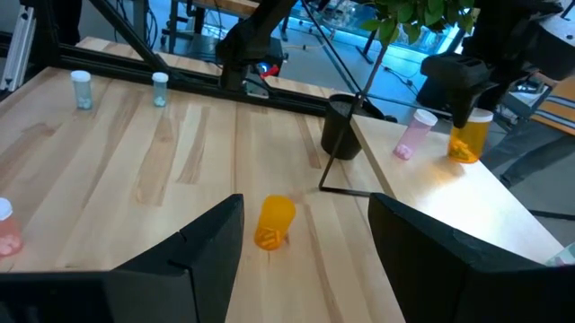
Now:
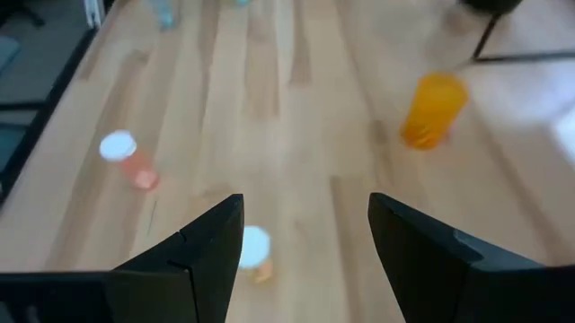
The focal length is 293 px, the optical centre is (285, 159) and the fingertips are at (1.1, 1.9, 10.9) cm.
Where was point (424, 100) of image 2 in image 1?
[268, 212]
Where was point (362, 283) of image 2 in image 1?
out of view
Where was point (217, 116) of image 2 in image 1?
[104, 196]
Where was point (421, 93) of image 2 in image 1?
[266, 208]
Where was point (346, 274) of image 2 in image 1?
out of view
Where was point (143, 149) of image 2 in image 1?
[16, 216]
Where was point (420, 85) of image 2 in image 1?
[265, 202]
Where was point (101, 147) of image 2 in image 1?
out of view
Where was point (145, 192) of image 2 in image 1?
[1, 258]
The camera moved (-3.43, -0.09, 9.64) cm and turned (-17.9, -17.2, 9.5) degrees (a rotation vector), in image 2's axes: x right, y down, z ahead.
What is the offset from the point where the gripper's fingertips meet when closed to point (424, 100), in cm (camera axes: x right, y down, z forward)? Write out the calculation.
In image 1: (268, 212)
Lens distortion: small
Without the rotation = (268, 212) rotated by (17.9, 17.2, -9.5) degrees = (359, 114)
Parallax in x = 359 - 424 = -65 px
Pixels from centre = 359 - 285 = 74 px
Depth = (focal length × move right - pixels from centre × move ahead) / parallax = (293 × (-3.43) - 74 × 9.64) / (-65) = (-1004.99 - 713.36) / (-65) = -1718.35 / (-65) = 26.4 cm
Right of the camera ≈ 12.6 cm
Down from the camera ≈ -5.4 cm
Offset = (right, down, depth) - fingertips = (12.6, -5.4, 26.4) - (1.1, 1.9, 10.9) = (11.5, -7.3, 15.5) cm
Between the fingers? no
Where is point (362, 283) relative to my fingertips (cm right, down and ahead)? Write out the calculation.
In image 1: out of view, so can't triangulate
Depth ≈ 22.5 cm
Right of the camera ≈ 6.0 cm
Down from the camera ≈ 9.7 cm
Offset = (right, down, depth) - fingertips = (6.0, 9.7, 22.5) - (1.1, 1.9, 10.9) = (4.9, 7.8, 11.6) cm
Between the fingers? no
